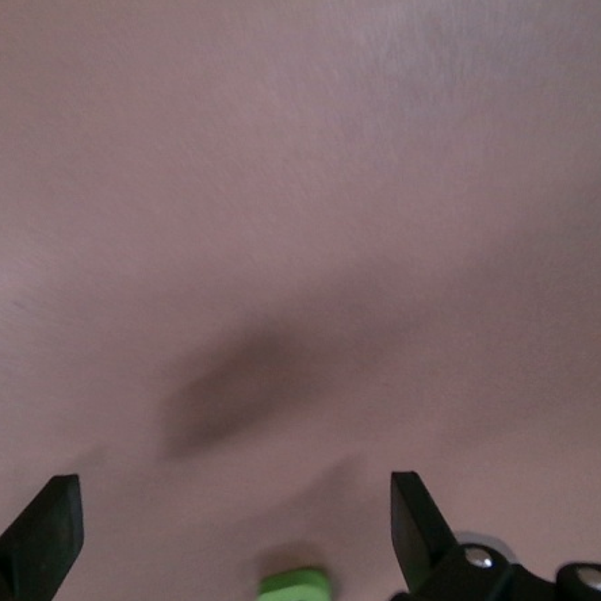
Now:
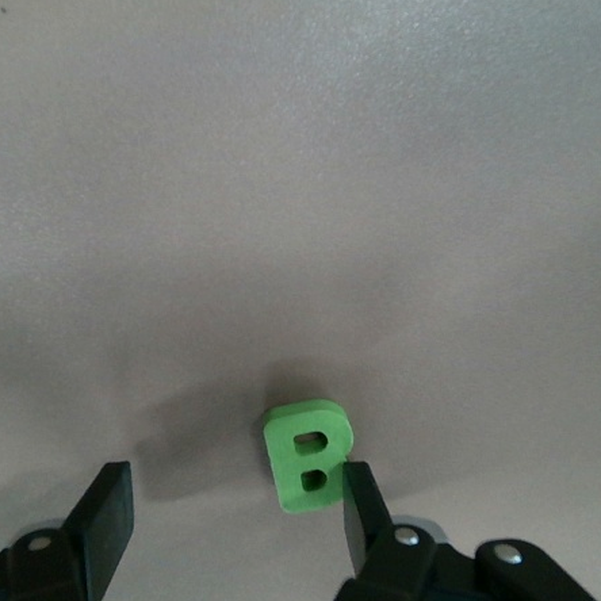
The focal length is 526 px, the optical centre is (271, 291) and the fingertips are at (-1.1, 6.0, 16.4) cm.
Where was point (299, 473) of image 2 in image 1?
out of view
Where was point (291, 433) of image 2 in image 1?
out of view
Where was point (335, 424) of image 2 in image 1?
[315, 595]
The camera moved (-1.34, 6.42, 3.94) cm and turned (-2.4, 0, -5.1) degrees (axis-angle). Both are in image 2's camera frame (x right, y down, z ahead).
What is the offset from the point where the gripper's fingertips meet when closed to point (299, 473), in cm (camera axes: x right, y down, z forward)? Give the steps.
Match in image 1: out of view, so can't triangulate
Estimated depth ≈ 15.3 cm
Right of the camera = (x - centre x) × depth / focal length = (299 - 271) × 15.3 / 526 = 0.8 cm
Down from the camera = (y - centre y) × depth / focal length = (473 - 291) × 15.3 / 526 = 5.3 cm
From the fingertips = (right, down, depth) - fingertips = (0.8, 5.3, 15.3) - (-1.1, 6.0, 16.4) = (1.9, -0.7, -1.1) cm
Between the fingers? yes
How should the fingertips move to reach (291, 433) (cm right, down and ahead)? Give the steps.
Match in image 1: out of view, so can't triangulate
Estimated depth ≈ 15.1 cm
Right of the camera = (x - centre x) × depth / focal length = (291 - 271) × 15.1 / 526 = 0.6 cm
Down from the camera = (y - centre y) × depth / focal length = (433 - 291) × 15.1 / 526 = 4.1 cm
From the fingertips = (right, down, depth) - fingertips = (0.6, 4.1, 15.1) - (-1.1, 6.0, 16.4) = (1.7, -1.9, -1.3) cm
Between the fingers? no
